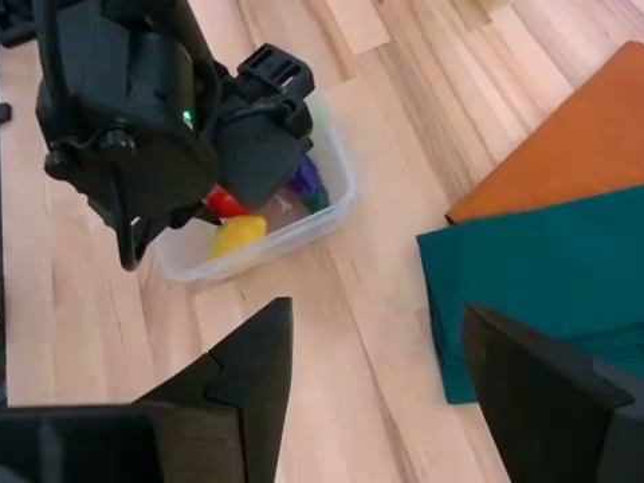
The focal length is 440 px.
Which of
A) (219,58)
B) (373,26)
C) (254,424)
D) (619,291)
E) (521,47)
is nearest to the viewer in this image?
(254,424)

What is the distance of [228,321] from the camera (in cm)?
38.5

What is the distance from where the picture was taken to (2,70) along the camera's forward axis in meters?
0.580

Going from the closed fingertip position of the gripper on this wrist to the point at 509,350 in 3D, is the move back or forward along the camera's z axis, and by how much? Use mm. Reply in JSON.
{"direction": "back", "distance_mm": 24}

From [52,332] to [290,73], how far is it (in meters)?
0.332

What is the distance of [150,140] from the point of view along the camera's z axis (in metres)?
0.181

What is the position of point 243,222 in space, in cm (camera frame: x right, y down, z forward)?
(-6.6, -1.6, 37.0)

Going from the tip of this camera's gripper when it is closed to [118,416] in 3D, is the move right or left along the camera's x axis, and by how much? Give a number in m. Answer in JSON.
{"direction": "left", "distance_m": 0.030}

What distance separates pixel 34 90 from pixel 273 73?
15.90 inches

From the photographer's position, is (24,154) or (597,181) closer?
(597,181)

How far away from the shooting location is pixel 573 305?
0.307 m

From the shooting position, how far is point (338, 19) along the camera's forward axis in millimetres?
478

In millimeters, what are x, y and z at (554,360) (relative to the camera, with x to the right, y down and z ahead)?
(40, 21, 74)

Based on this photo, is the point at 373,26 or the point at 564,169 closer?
the point at 564,169

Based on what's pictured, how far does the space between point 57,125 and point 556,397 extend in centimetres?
18.6

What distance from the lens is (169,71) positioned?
0.618ft

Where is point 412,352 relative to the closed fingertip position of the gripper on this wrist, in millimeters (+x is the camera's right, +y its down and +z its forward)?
(58, 67, 232)

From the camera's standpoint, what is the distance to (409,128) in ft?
1.348

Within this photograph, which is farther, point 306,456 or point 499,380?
point 306,456

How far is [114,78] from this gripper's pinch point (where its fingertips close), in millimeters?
140

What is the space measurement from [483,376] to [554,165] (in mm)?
318

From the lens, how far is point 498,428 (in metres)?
0.089

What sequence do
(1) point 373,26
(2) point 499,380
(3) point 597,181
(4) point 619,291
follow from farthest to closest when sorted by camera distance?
(1) point 373,26
(3) point 597,181
(4) point 619,291
(2) point 499,380

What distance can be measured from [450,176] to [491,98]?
89 millimetres

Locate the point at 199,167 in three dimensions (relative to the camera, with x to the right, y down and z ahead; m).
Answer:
(-0.056, -0.034, 0.200)

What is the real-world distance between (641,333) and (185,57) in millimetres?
335

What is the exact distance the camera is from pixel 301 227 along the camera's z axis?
32.6cm
